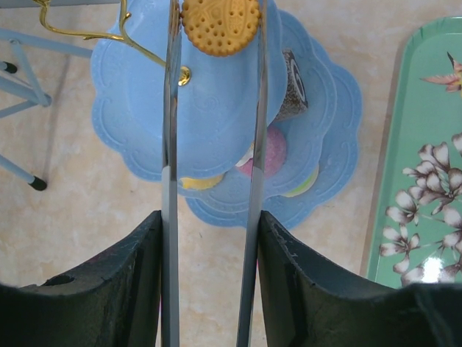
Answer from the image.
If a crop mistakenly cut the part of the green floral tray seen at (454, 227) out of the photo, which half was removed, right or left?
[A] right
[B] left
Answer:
A
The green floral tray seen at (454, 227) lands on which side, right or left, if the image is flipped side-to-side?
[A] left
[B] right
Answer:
A
